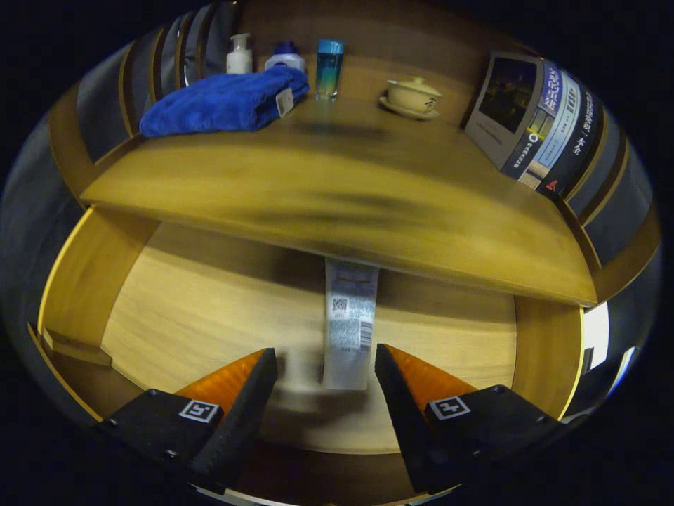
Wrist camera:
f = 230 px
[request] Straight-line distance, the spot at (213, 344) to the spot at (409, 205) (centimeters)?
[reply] ~20.9 centimeters.
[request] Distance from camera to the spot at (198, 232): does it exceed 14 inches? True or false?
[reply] False.
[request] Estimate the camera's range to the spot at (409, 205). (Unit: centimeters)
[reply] ~13.7 centimeters.
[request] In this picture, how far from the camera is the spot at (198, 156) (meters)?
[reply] ~0.152 meters.
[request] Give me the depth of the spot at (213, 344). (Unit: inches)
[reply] ~6.9 inches.
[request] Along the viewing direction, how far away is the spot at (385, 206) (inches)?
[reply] ~5.3 inches.
